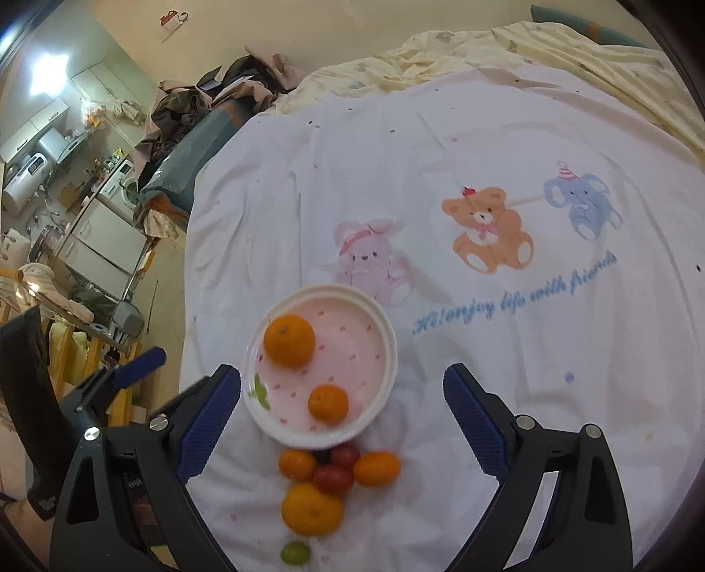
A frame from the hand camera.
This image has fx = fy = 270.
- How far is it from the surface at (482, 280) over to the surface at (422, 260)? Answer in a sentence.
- The surface at (422, 260) lies at a distance from the surface at (482, 280) of about 8 centimeters.
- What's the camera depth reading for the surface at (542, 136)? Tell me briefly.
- The surface at (542, 136) sits 31 centimeters from the camera.
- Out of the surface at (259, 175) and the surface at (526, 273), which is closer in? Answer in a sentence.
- In the depth comparison of the surface at (259, 175) and the surface at (526, 273), the closer one is the surface at (526, 273).
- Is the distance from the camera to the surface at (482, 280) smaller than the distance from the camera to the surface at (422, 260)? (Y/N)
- Y
